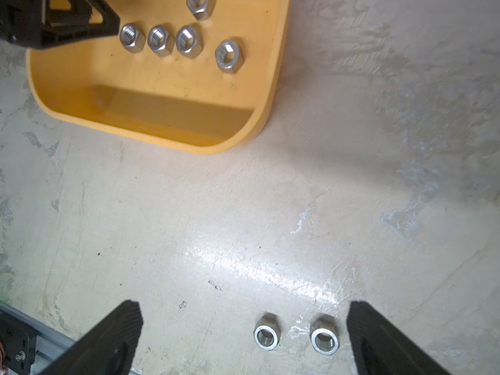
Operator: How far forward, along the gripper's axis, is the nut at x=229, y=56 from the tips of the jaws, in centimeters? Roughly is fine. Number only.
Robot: 19
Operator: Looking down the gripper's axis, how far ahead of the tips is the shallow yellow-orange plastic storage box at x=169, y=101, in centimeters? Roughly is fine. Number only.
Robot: 20
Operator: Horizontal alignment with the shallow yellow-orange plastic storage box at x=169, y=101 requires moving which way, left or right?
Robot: left
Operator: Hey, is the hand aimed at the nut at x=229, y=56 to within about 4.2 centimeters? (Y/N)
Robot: N
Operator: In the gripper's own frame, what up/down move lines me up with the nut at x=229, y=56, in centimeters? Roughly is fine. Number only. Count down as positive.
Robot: -10
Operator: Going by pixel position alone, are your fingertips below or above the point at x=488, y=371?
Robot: above
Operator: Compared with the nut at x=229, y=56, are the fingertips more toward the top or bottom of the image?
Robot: bottom
